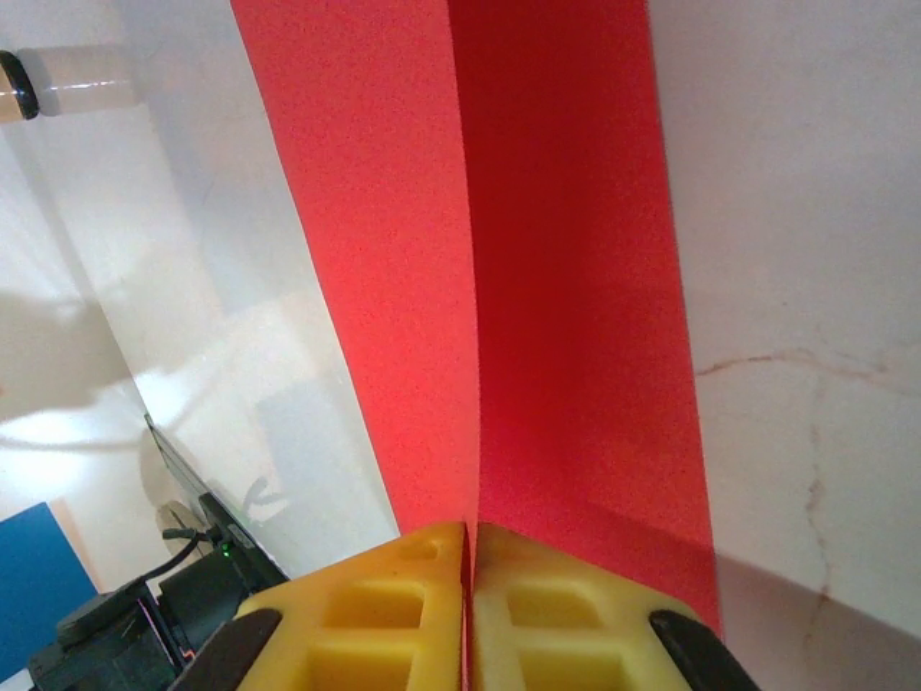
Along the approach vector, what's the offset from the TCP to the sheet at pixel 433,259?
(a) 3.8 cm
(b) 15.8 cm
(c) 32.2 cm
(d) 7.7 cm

(a)

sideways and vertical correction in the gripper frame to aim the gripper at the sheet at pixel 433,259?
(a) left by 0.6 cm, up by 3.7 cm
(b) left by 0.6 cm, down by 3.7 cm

(a)

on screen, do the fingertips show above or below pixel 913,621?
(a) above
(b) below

(a)

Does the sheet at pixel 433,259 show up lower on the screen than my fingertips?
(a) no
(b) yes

(a)

